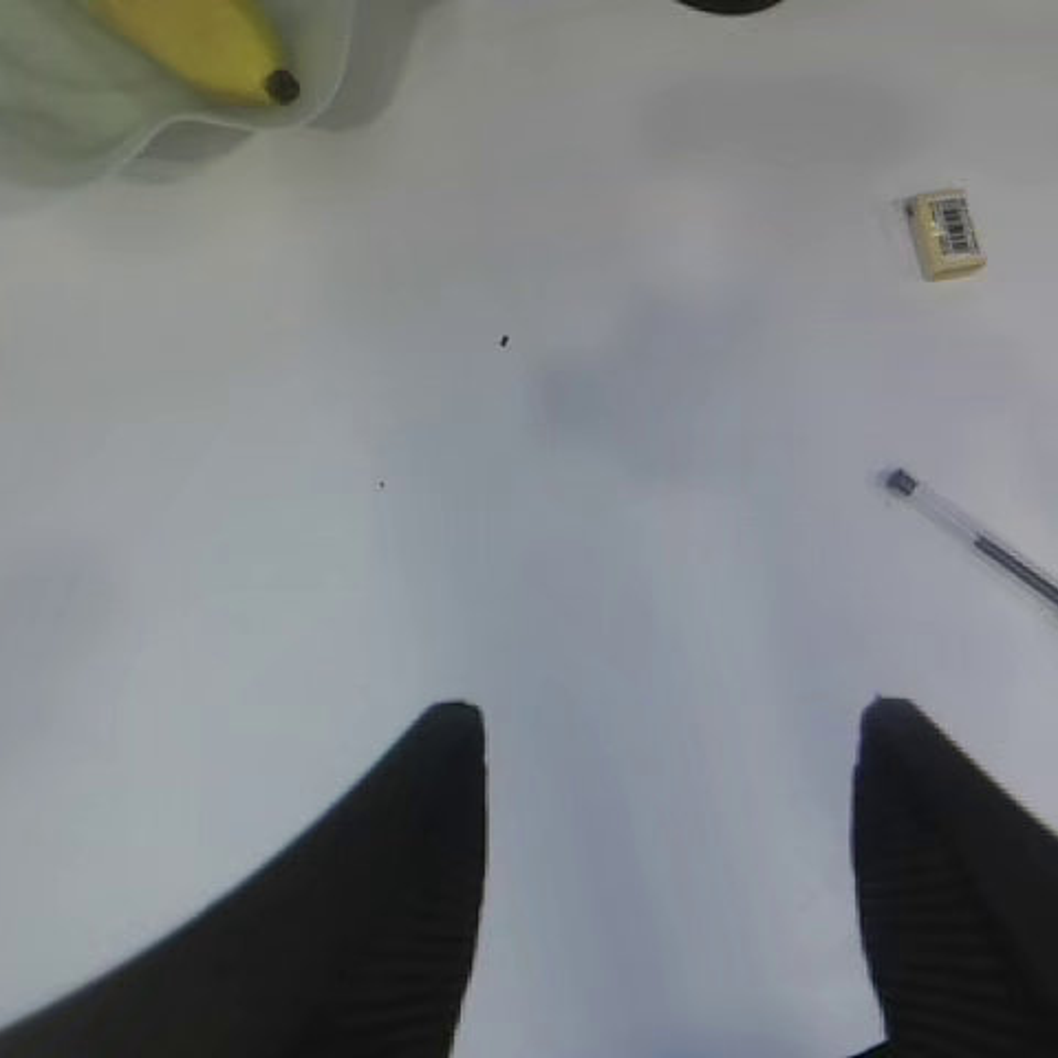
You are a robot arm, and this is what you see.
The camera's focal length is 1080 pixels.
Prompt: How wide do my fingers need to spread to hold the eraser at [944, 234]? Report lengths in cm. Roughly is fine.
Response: about 2 centimeters

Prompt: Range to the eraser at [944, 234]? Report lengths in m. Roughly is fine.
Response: about 0.42 meters

